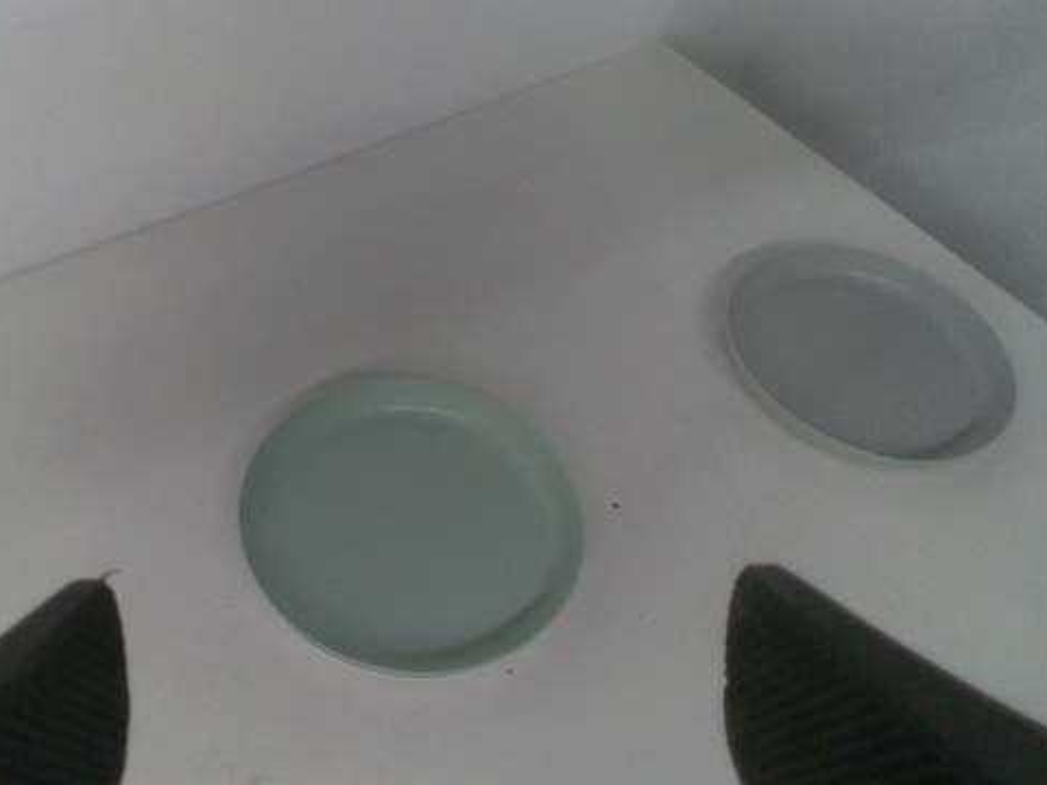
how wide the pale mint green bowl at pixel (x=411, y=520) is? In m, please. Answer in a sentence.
The span of the pale mint green bowl at pixel (x=411, y=520) from edge to edge is 0.182 m.
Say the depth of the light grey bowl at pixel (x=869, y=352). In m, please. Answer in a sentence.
The light grey bowl at pixel (x=869, y=352) has a depth from the camera of 0.644 m.
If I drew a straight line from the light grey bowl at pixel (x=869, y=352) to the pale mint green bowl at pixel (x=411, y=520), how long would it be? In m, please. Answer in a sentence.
The estimated distance from the pale mint green bowl at pixel (x=411, y=520) to the light grey bowl at pixel (x=869, y=352) is 0.330 m.
